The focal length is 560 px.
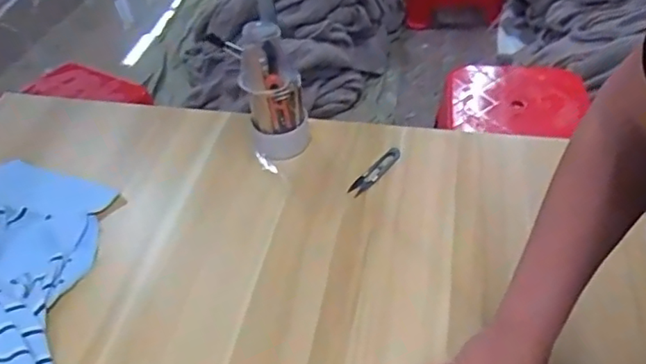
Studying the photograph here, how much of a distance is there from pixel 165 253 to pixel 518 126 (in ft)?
2.732

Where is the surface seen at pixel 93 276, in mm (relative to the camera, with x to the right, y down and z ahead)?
(-275, 114, 668)

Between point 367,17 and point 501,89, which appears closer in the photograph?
point 501,89

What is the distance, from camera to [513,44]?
2.412m

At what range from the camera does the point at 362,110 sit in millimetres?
2082

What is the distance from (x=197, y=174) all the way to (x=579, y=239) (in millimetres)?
540

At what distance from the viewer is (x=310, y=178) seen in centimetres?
77.9

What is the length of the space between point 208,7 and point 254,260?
7.355 feet

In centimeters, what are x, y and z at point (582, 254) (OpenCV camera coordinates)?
(19.8, 5.5, 42.5)

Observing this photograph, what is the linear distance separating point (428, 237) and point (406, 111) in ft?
4.449

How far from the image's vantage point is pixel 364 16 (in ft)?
7.249

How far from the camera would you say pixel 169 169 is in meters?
0.813

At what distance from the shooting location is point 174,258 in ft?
2.311

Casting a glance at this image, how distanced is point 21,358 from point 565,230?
0.527 m

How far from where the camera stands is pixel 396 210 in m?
0.740

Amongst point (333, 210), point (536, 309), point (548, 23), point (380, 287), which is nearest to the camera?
point (536, 309)

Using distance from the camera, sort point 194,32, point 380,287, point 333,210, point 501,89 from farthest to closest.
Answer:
point 194,32 > point 501,89 > point 333,210 > point 380,287

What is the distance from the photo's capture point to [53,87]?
4.541 ft

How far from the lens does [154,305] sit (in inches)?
25.95

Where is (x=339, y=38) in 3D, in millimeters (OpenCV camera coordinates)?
(62, -548, 2132)

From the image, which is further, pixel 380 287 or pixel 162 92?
pixel 162 92

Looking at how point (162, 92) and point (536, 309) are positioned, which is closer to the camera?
point (536, 309)

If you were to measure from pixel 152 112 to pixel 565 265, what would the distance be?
0.681 metres
